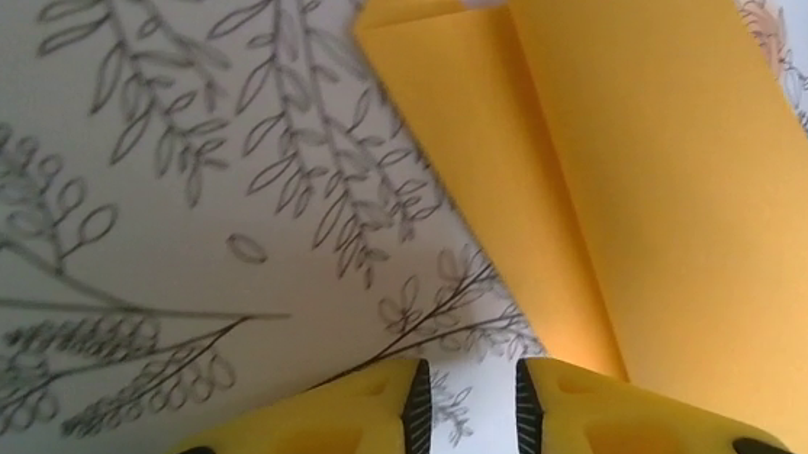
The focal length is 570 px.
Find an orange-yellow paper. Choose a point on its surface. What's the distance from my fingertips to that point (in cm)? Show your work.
Where the fingertips would meet: pixel (474, 381), depth: about 9.4 cm
Orange-yellow paper: pixel (753, 312), depth: about 9.1 cm
Ahead = object depth - fingertip depth = 9.1 - 9.4 = -0.3 cm
Right of the fingertips: about 4.5 cm
Down from the fingertips: about -1.2 cm
Total distance = sqrt(ahead^2 + right^2 + down^2) = sqrt((-0.3)^2 + 4.5^2 + (-1.2)^2) = 4.7 cm
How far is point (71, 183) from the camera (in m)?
0.062
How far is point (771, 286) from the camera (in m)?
0.090
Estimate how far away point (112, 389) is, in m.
0.069
